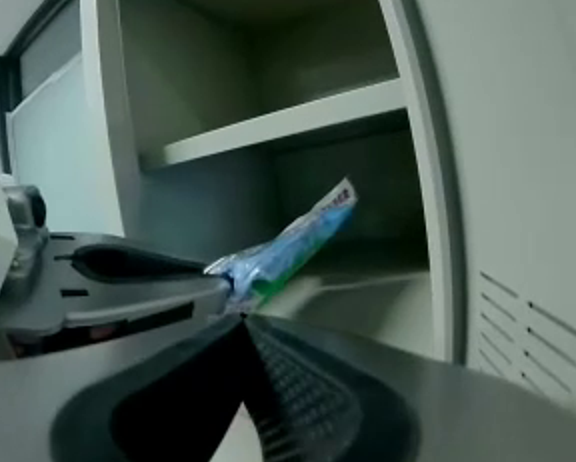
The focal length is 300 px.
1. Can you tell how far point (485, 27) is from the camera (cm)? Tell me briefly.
The camera sees point (485, 27) at a depth of 8.4 centimetres.
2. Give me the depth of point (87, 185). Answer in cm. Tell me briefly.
Point (87, 185) sits 149.6 centimetres from the camera.
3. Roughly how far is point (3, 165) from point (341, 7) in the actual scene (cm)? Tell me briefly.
Point (341, 7) lies at a distance from point (3, 165) of about 301.4 centimetres.
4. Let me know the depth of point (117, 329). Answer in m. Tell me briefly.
From the viewpoint of this photo, point (117, 329) is 0.125 metres away.
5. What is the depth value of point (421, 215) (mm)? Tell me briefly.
Point (421, 215) sits 540 millimetres from the camera.
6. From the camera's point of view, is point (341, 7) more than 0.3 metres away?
yes
